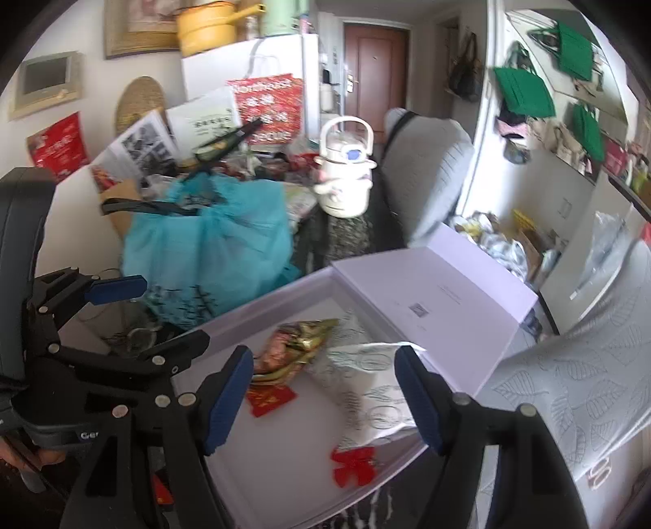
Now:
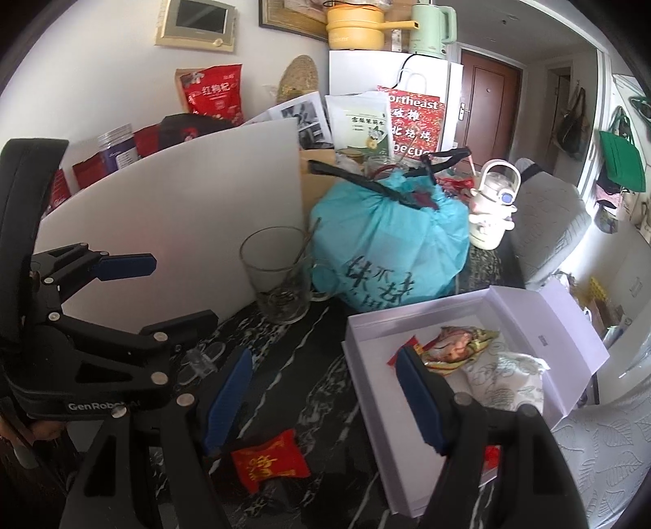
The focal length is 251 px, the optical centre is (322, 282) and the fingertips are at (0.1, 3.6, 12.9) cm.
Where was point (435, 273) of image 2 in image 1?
[235, 274]
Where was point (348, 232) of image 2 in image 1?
[141, 261]
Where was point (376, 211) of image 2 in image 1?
[153, 232]
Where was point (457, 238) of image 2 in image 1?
[266, 223]
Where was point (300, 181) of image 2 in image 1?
[110, 220]
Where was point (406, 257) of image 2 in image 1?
[185, 270]
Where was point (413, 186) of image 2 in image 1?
[191, 188]
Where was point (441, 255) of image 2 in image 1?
[239, 251]
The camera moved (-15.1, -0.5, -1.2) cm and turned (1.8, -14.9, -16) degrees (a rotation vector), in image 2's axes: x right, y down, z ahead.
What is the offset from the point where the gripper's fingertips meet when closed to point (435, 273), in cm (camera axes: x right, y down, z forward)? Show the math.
In image 1: (235, 274)
Lens distortion: too large to triangulate
Depth by eye ~ 26.4 cm
Right of the camera ~ 12.9 cm
Down from the camera ~ -1.0 cm
Offset = (right, down, depth) - fingertips = (12.9, -1.0, 26.4) - (0.1, 3.6, 12.9) = (12.8, -4.6, 13.5) cm
Between the fingers? no
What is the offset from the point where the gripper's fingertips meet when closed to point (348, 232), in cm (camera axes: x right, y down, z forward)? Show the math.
In image 1: (141, 261)
Lens distortion: too large to triangulate
Depth by eye ~ 27.1 cm
Right of the camera = (x - centre x) * depth / focal length = (348 - 322) * 27.1 / 251 = 2.8 cm
Down from the camera = (y - centre y) * depth / focal length = (232 - 282) * 27.1 / 251 = -5.4 cm
Offset = (right, down, depth) - fingertips = (2.8, -5.4, 27.1) - (0.1, 3.6, 12.9) = (2.7, -9.0, 14.2) cm
Between the fingers? no
